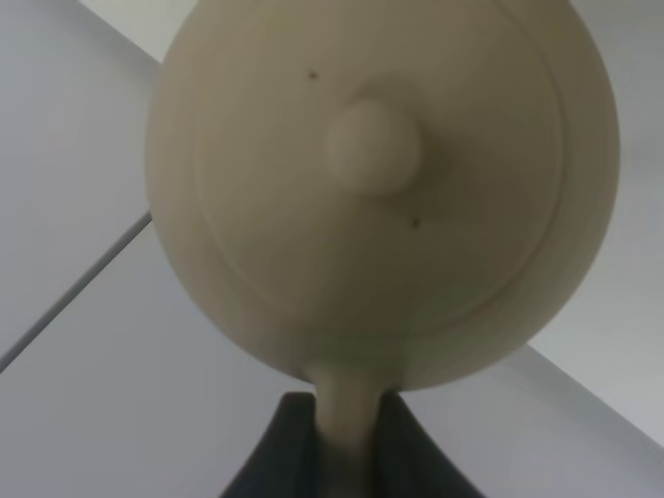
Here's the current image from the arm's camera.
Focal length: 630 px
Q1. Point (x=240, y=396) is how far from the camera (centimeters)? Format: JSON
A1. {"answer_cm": 35.3}

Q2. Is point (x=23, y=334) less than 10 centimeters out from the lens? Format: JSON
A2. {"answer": false}

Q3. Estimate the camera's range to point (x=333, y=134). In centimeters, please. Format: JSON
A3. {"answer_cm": 8.8}

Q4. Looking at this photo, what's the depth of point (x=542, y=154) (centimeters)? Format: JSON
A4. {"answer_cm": 9.2}

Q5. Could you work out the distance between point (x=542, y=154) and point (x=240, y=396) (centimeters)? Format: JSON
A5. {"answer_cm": 28.9}

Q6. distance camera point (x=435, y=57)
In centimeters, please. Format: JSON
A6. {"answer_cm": 8.8}

